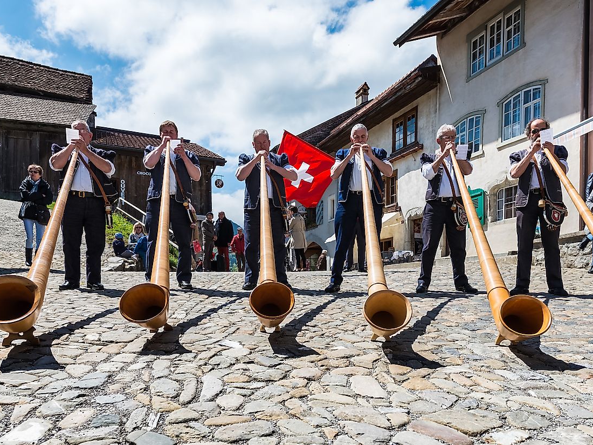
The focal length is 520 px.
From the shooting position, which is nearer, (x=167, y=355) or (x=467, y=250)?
(x=167, y=355)

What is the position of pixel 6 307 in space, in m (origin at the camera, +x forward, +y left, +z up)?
(3.13, 1.72, -0.50)

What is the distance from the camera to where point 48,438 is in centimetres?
197

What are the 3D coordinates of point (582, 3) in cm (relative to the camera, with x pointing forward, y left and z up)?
(1269, -701, 536)

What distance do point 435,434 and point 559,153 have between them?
417cm

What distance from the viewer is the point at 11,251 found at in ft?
38.9

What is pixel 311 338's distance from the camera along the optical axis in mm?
3540

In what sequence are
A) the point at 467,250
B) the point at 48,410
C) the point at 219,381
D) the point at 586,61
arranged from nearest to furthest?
the point at 48,410
the point at 219,381
the point at 586,61
the point at 467,250

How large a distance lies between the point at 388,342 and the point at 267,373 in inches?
39.1

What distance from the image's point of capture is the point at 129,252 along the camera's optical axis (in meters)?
13.0

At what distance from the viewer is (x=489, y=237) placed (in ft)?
51.0

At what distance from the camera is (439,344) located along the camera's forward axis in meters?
3.40

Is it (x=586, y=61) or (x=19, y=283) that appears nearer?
(x=19, y=283)

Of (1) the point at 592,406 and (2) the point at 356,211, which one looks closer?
(1) the point at 592,406

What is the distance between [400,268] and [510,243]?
3183 mm

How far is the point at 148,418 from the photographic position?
7.11 feet

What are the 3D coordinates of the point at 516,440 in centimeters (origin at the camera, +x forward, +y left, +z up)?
(195, -83, -82)

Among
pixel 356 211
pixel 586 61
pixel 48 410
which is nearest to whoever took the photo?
pixel 48 410

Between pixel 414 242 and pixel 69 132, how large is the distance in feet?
51.3

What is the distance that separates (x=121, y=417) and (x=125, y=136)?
29842mm

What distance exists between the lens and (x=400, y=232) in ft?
66.5

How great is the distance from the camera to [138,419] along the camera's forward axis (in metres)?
2.15

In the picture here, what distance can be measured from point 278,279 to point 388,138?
17.3 meters
